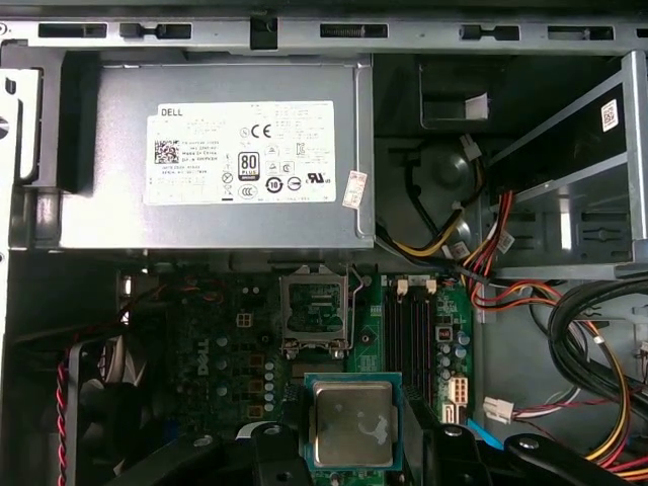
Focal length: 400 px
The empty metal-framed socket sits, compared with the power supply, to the right in the photo.
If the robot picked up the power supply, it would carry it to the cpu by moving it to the right in the frame.
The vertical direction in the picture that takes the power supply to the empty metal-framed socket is down.
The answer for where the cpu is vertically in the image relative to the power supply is down.
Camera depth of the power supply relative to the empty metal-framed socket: closer.
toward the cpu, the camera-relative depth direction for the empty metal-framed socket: closer
